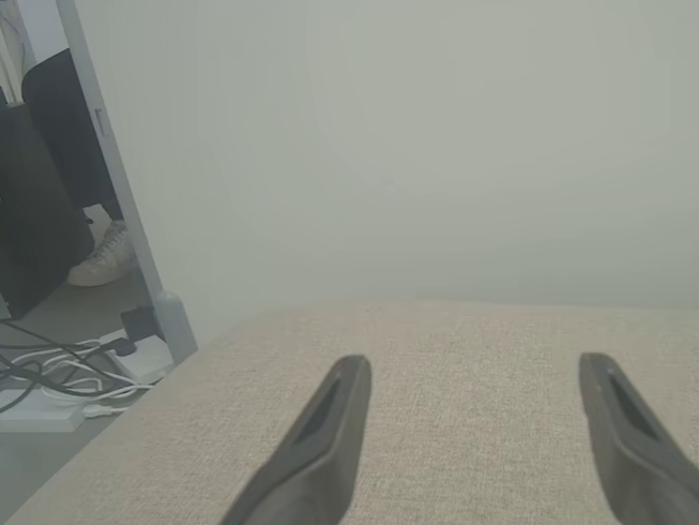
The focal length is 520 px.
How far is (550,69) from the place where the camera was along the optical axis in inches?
24.09

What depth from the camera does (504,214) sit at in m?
0.69

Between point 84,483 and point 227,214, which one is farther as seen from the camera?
point 227,214

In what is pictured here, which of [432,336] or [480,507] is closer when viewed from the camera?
[480,507]

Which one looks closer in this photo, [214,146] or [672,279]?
[672,279]

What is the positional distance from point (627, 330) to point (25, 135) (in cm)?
144.8

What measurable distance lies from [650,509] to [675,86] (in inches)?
25.70

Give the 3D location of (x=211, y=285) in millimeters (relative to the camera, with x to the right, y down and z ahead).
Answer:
(-207, 39, 885)

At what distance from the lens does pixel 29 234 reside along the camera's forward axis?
1.51 meters

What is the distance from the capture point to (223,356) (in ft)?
1.45

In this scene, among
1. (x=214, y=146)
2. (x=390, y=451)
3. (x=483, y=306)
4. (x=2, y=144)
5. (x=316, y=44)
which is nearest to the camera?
(x=390, y=451)

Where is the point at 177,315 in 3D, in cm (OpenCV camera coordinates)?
(-27.1, 9.0, 92.9)

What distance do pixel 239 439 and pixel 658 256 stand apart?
0.57 m

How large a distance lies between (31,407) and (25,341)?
274 millimetres

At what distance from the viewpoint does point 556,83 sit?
0.61 metres

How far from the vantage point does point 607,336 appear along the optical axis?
0.36 metres

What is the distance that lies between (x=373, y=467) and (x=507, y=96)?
20.22 inches

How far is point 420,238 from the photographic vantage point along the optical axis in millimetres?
739

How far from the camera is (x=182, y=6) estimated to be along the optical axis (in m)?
0.74

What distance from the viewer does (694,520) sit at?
5.7 cm

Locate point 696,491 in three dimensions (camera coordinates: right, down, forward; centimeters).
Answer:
(4.8, 3.2, 6.1)

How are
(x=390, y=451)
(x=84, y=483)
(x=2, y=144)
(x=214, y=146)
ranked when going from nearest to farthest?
1. (x=390, y=451)
2. (x=84, y=483)
3. (x=214, y=146)
4. (x=2, y=144)

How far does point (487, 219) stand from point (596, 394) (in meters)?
0.63
